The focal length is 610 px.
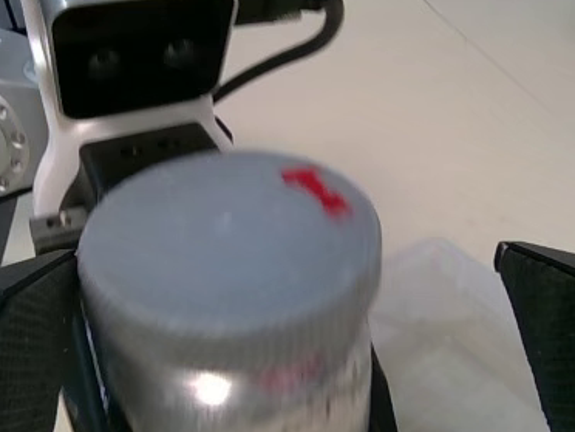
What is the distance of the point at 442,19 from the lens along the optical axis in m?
0.626

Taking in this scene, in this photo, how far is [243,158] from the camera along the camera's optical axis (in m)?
0.114

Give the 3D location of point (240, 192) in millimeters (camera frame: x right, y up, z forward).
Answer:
(-8, 4, 103)

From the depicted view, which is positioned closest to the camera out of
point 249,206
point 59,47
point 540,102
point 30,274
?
point 30,274

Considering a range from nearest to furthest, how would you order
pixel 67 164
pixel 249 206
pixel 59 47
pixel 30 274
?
pixel 30 274
pixel 249 206
pixel 59 47
pixel 67 164

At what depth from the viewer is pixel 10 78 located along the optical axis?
0.225 meters

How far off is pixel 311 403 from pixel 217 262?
0.081ft

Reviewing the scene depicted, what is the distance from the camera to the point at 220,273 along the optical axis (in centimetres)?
8.6

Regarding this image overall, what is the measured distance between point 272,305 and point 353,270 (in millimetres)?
14

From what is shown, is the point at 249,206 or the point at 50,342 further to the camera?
the point at 249,206

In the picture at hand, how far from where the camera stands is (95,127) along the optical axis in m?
0.154

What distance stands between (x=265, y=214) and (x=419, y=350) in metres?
0.215

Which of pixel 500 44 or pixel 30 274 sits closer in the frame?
pixel 30 274

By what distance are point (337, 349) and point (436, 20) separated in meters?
0.593

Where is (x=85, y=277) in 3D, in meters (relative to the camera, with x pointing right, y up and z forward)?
(-0.030, -0.009, 0.089)

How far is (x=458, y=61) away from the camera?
54.9cm

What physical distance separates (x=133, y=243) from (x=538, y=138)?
0.411m

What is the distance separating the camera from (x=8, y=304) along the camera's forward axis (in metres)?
0.071

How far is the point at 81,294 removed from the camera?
0.094 meters

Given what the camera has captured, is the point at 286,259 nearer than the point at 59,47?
Yes

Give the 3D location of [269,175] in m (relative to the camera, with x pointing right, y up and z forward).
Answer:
(-0.003, 0.007, 0.107)

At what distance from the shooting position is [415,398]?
271 millimetres
